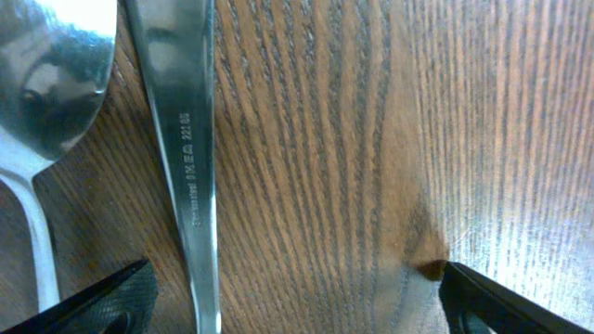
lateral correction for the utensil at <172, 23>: left
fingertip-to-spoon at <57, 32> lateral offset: 47 mm left
